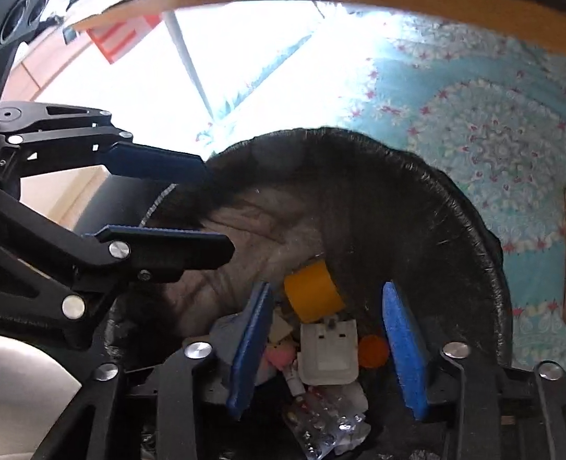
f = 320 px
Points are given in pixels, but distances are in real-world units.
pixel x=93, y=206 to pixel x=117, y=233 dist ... 26.1 cm
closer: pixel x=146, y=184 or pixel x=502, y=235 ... pixel x=502, y=235
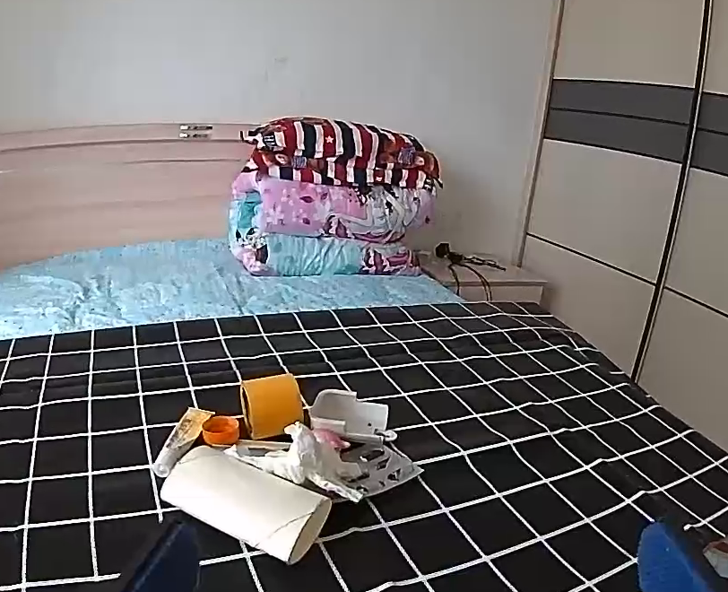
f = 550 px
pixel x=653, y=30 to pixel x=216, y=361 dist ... 216.2 cm
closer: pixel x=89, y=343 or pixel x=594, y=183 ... pixel x=89, y=343
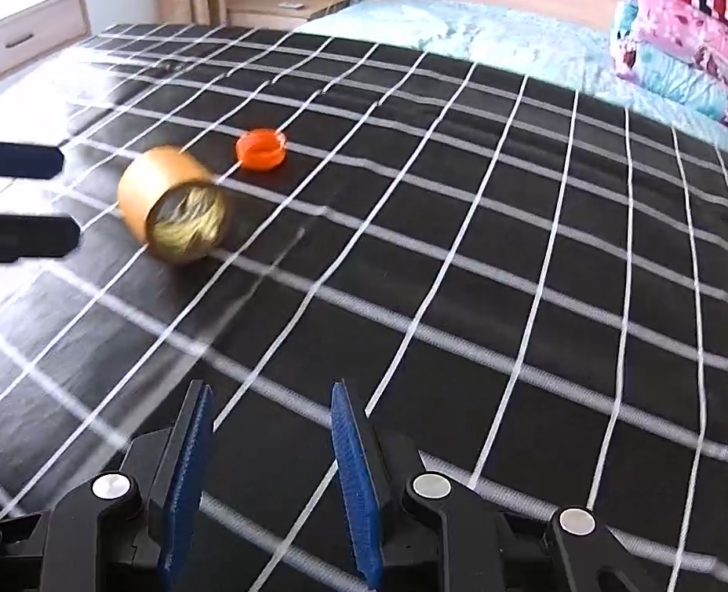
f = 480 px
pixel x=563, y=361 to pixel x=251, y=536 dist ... 14.3 cm
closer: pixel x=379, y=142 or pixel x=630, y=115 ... pixel x=379, y=142
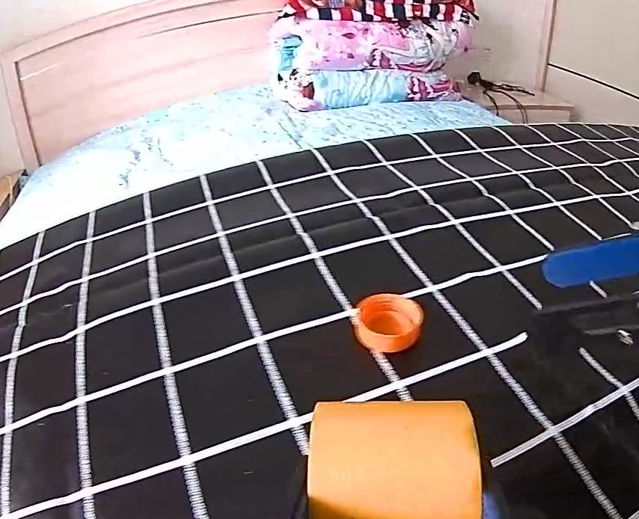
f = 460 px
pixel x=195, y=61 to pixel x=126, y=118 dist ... 33.7 cm
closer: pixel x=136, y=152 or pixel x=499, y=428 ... pixel x=499, y=428
